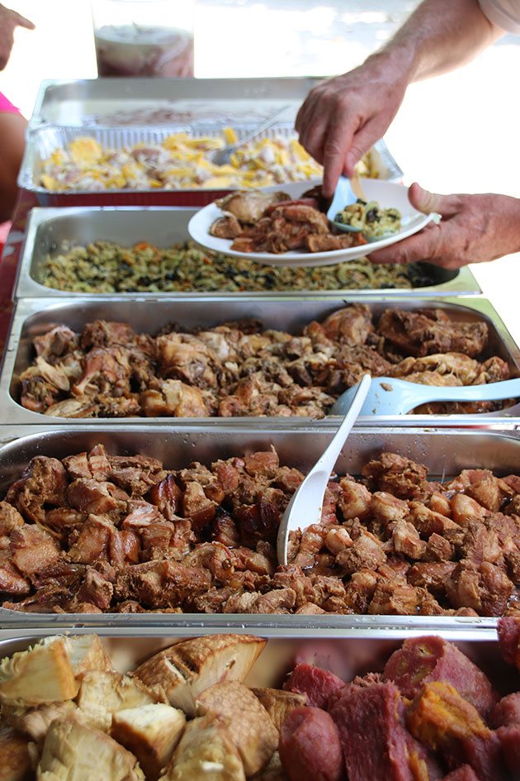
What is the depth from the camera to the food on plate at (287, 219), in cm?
98.4
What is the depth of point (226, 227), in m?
1.018
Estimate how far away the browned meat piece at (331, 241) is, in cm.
96.1
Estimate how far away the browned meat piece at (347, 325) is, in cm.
99.5
